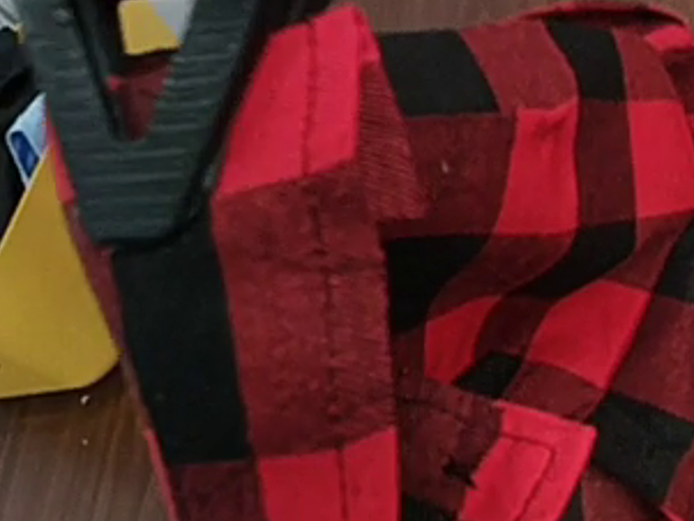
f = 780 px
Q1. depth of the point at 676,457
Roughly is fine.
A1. 9 in

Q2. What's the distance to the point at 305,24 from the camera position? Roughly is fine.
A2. 4 in

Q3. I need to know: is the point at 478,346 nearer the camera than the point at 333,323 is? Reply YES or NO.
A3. NO

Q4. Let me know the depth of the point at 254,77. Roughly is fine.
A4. 4 in

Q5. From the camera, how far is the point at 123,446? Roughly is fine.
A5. 17 in

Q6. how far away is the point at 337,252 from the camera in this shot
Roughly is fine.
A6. 4 in

